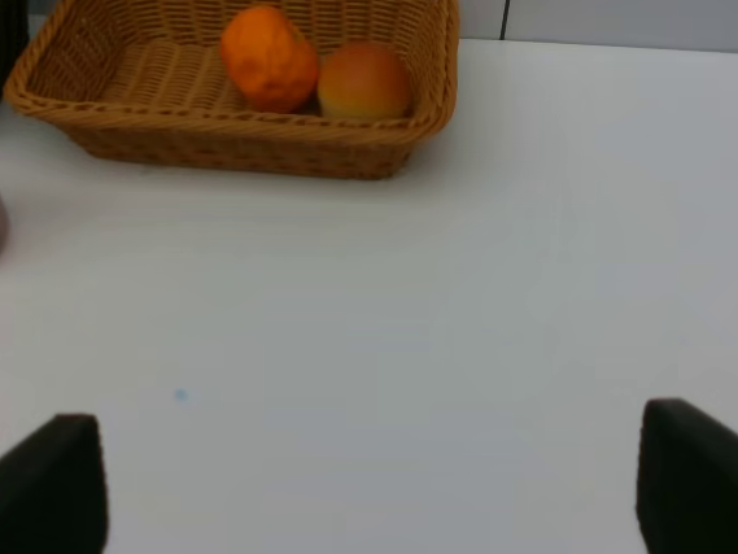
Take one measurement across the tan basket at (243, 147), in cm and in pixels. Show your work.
Physical size: about 29.6 cm
Edges: (19, 58), (456, 80)
Size in pixels = sqrt((456 - 19)^2 + (80 - 58)^2) = 438 px
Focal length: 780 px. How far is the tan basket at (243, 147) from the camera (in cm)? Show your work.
Distance = focal length * physical size / size in pixels = 780 * 29.6 / 438 = 52.7 cm
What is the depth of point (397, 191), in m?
0.539
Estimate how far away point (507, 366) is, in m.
0.438
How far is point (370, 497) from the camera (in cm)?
38.8
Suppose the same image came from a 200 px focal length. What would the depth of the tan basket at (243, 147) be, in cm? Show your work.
Distance = focal length * physical size / size in pixels = 200 * 29.6 / 438 = 13.5 cm
